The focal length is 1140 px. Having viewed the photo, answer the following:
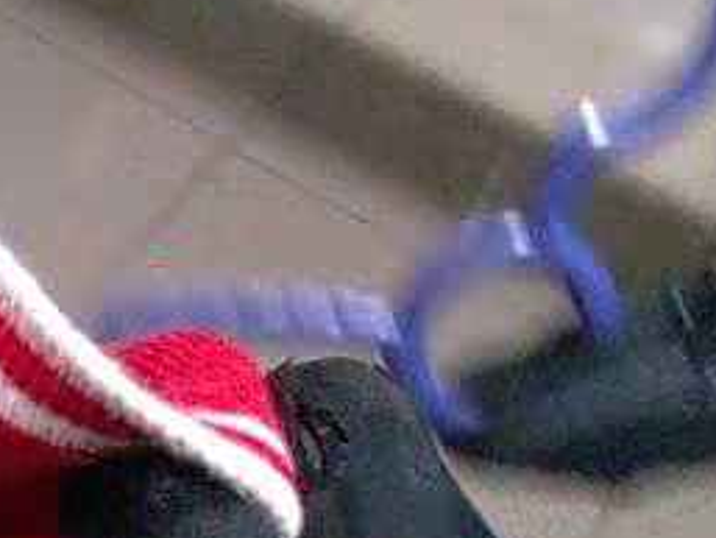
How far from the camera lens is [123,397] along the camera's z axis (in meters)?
0.066

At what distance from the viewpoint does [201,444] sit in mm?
67

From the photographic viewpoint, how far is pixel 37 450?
0.217 ft

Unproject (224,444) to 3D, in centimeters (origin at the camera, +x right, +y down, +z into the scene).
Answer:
(-0.8, 1.1, 6.8)

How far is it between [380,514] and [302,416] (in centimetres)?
1.2

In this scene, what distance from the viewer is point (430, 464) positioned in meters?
0.079

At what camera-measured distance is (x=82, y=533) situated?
0.064 meters

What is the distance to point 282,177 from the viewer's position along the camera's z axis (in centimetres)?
123.3

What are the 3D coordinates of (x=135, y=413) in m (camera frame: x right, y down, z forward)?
(-0.013, 0.009, 0.066)

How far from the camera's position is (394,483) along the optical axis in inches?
2.93

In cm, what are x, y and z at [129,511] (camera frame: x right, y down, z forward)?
(-1.3, 1.4, 6.4)

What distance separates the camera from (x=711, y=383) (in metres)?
0.195

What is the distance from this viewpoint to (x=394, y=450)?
7.8cm
